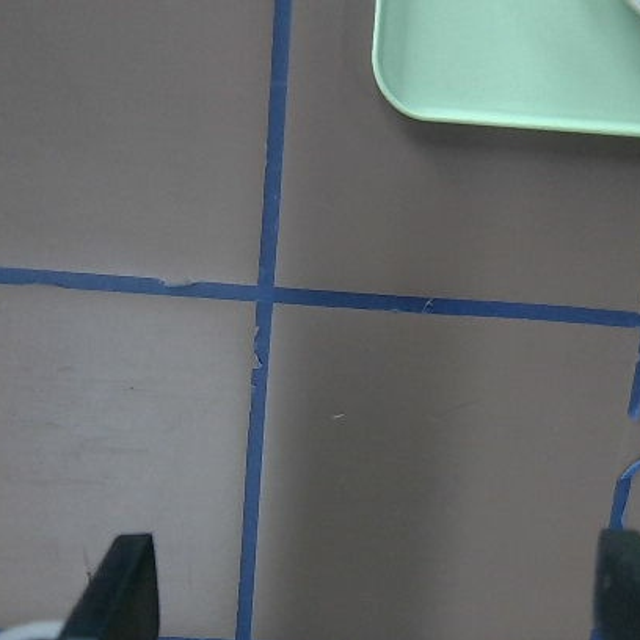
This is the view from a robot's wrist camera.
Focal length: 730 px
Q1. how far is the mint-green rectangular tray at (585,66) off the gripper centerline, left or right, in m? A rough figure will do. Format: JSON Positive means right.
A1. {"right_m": 0.13}

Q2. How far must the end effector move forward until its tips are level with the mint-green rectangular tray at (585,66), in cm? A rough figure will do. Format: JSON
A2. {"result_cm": 31}

